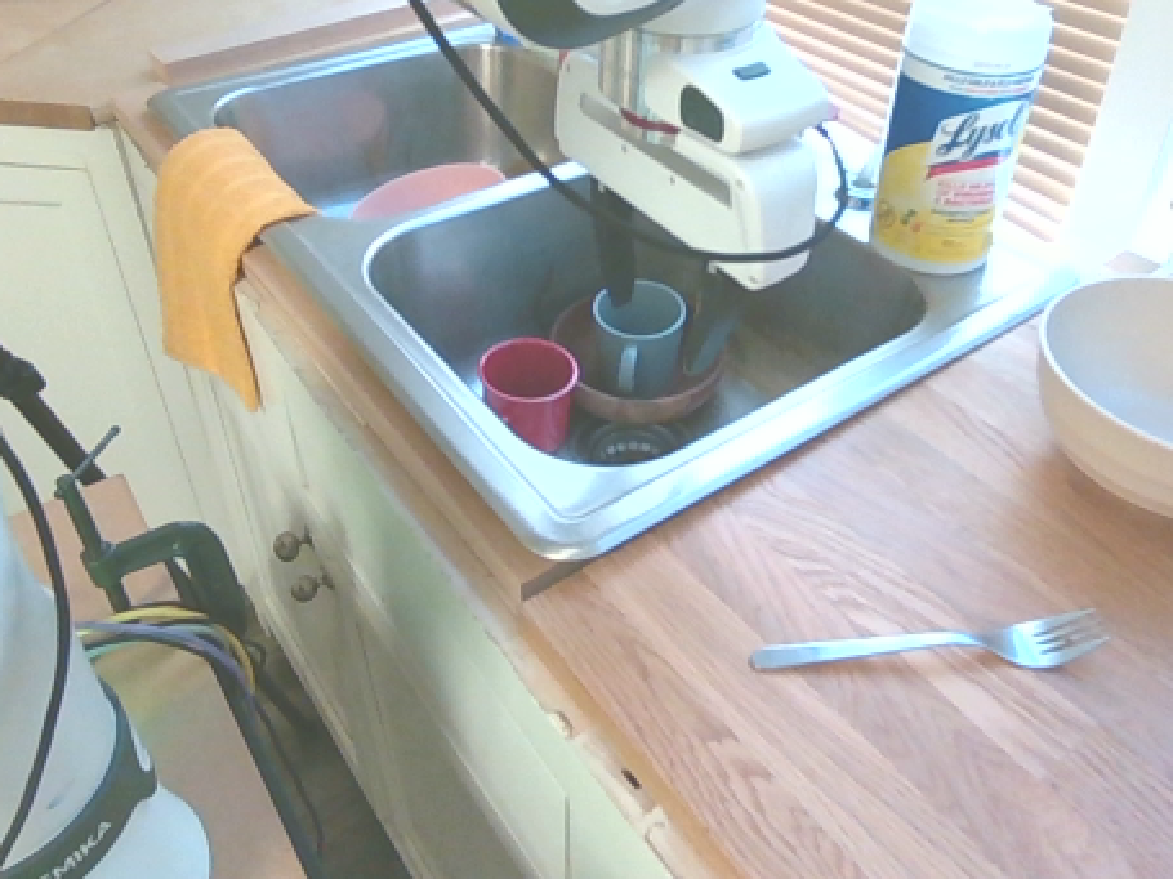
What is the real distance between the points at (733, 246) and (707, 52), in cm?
10.1
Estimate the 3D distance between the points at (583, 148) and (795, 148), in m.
0.16
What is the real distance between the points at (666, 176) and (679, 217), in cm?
2.4
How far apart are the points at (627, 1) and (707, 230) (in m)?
0.15
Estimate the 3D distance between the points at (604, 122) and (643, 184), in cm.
4.7
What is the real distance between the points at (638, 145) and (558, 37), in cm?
15.1
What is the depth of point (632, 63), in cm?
52.2
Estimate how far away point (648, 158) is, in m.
0.58
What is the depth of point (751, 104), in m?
0.49
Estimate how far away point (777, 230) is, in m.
0.52
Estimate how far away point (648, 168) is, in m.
0.59
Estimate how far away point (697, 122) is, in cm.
50.9
